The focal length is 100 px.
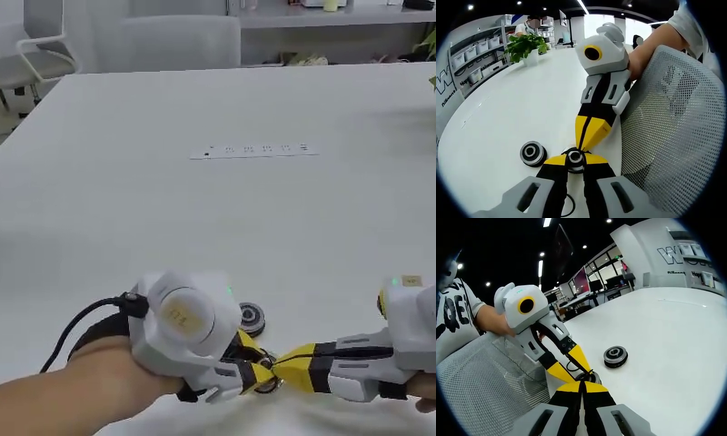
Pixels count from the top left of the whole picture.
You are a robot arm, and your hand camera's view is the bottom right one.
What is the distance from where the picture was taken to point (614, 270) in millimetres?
2870

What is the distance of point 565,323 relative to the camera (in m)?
0.595

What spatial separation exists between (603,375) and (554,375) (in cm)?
7.8

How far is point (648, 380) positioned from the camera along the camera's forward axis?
0.100m

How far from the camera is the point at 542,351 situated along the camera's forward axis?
13.4cm

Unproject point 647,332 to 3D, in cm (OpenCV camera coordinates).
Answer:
(15.8, -0.3, 19.6)

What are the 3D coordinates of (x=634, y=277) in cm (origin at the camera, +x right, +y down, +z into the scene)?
(130.1, -142.6, 184.1)

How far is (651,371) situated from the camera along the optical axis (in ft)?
0.357

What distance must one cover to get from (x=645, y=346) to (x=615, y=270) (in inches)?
147.03

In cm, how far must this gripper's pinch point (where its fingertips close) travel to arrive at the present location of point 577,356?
3.4

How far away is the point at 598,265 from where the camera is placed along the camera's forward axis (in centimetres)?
323.9

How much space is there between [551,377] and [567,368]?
4.2 centimetres

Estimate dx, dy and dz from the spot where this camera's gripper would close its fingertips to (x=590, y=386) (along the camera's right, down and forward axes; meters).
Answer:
(0.004, -0.008, -0.038)

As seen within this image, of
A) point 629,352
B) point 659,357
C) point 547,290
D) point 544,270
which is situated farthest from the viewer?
point 547,290

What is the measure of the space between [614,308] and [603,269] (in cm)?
377.6

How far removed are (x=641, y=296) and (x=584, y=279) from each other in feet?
1.520

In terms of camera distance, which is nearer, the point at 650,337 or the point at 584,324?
the point at 650,337

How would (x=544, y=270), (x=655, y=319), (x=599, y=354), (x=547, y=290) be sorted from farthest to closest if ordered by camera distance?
(x=547, y=290), (x=544, y=270), (x=655, y=319), (x=599, y=354)

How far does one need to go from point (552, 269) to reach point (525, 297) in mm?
3938

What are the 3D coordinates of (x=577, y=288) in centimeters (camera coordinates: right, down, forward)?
(-5.5, -47.2, 90.7)

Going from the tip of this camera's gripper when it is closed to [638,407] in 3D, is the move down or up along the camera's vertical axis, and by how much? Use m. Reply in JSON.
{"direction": "down", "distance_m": 0.026}

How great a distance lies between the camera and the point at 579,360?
0.140 metres

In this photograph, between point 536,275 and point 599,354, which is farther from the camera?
point 536,275

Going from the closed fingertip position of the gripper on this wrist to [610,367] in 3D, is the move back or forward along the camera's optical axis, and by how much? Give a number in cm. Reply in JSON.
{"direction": "forward", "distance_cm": 2.7}

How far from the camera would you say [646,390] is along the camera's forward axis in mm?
90

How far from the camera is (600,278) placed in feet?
11.945
